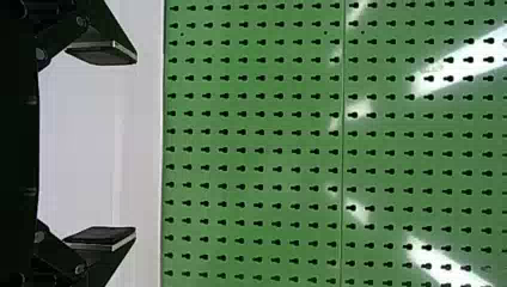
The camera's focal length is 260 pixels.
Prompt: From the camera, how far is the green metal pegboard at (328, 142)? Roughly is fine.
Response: 0.69 m.

